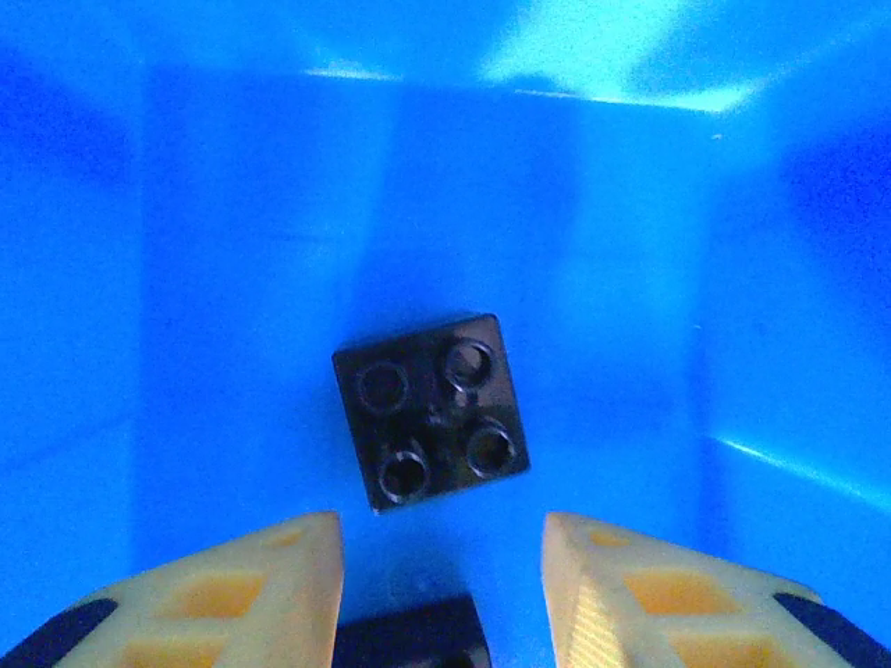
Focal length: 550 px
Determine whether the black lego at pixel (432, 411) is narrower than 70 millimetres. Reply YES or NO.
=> YES
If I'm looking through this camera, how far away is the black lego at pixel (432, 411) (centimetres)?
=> About 9.9 centimetres from the camera.
